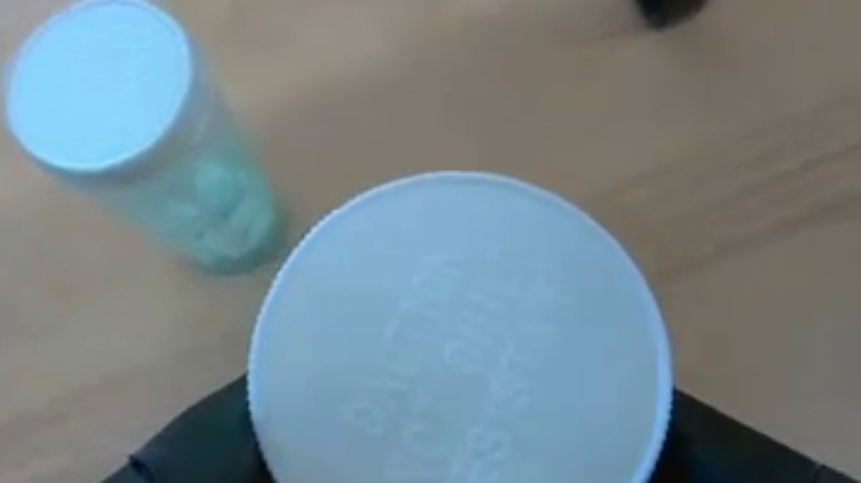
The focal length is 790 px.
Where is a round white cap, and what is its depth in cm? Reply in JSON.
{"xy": [98, 86], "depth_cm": 10.9}
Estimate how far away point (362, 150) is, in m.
0.174
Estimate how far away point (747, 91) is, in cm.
16.8
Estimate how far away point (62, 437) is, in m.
0.165
